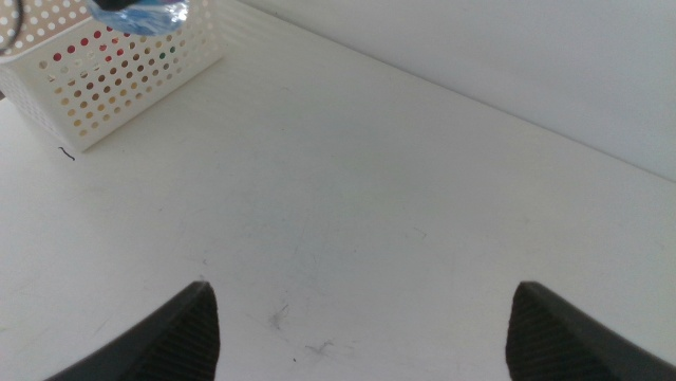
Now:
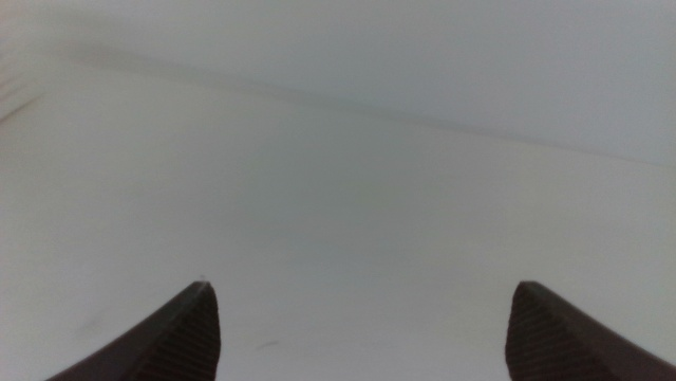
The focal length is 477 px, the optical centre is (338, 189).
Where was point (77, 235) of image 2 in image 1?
[280, 222]
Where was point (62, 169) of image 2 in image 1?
[273, 145]
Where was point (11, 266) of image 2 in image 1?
[223, 239]
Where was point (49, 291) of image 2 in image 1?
[252, 276]
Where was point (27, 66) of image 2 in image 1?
[250, 16]
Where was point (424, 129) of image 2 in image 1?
[655, 176]
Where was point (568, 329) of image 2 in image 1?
on the gripper
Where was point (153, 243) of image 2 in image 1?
[345, 249]
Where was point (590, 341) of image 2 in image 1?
on the gripper
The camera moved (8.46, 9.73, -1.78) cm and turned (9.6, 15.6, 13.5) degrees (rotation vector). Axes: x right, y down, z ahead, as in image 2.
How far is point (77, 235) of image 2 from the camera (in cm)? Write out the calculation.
In image 1: (280, 222)
Lens distortion: small
Corrected for the turn = (280, 222) rotated by (-9.6, -15.6, -13.5) degrees = (158, 340)
Parallax in y = 340 - 235 = 105 px
Pixels from centre = 340 - 189 = 151 px
Depth = (focal length × move down - pixels from centre × move ahead) / parallax = (477 × 9.73 - 151 × (-1.78)) / 105 = (4641.21 - (-268.78)) / 105 = 4909.99 / 105 = 46.8 cm
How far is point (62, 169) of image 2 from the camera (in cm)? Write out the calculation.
In image 1: (273, 145)
Lens distortion: small
Corrected for the turn = (273, 145) rotated by (-9.6, -15.6, -13.5) degrees = (133, 259)
Parallax in y = 259 - 169 = 90 px
Pixels from centre = 259 - 189 = 70 px
Depth = (focal length × move down - pixels from centre × move ahead) / parallax = (477 × 9.73 - 70 × (-1.78)) / 90 = (4641.21 - (-124.6)) / 90 = 4765.81 / 90 = 53.0 cm
